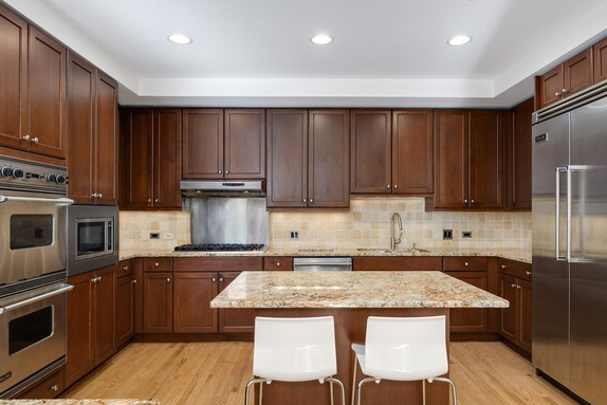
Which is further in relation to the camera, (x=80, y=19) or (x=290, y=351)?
(x=80, y=19)

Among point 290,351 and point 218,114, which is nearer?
point 290,351

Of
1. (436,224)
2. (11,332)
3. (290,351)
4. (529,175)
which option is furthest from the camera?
(436,224)

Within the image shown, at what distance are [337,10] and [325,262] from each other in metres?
2.25

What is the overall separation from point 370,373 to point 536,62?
9.21ft

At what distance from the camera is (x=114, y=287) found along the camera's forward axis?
335 cm

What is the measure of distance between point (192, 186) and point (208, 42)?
154cm

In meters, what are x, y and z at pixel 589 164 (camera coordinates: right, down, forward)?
(1.80, -0.24, 2.46)

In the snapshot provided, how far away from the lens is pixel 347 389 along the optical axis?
199 cm

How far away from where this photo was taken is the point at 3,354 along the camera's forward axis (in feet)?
6.84

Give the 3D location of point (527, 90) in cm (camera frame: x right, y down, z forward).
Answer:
(204, -102, 360)

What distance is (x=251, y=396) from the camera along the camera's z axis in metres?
2.68

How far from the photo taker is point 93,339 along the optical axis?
9.80 feet

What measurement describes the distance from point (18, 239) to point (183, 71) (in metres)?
2.07

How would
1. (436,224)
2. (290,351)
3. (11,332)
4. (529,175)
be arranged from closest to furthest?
1. (290,351)
2. (11,332)
3. (529,175)
4. (436,224)

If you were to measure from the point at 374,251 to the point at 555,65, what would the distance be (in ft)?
7.36

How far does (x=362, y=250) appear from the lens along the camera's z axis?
4.25 meters

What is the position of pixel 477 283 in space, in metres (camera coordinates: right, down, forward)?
(1.73, 0.81, 3.88)

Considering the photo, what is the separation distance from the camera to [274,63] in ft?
11.3

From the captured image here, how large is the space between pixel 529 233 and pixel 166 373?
3955 millimetres

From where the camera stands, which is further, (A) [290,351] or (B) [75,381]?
(B) [75,381]

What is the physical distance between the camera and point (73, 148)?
2.79 m

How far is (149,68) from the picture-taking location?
358cm
